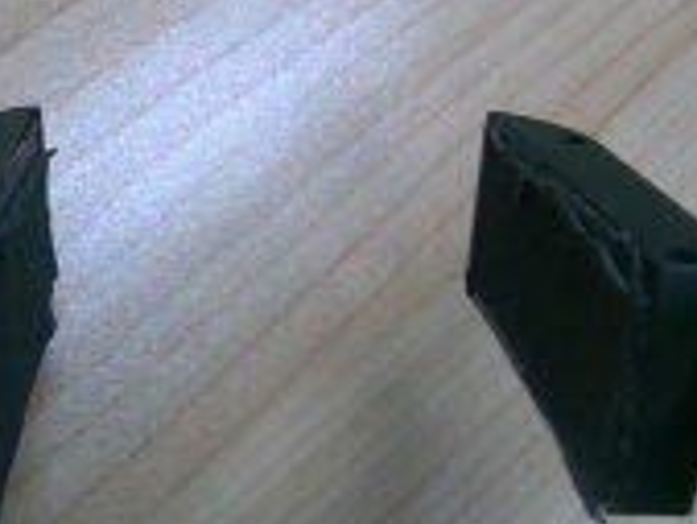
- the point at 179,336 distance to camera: 114 mm.
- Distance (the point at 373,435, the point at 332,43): 58 mm.
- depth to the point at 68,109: 118 mm.
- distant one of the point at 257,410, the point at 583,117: The point at 583,117.
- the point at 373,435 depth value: 119 mm.
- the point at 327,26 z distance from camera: 137 mm.
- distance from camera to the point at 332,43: 136 mm.
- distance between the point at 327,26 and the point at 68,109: 43 mm.
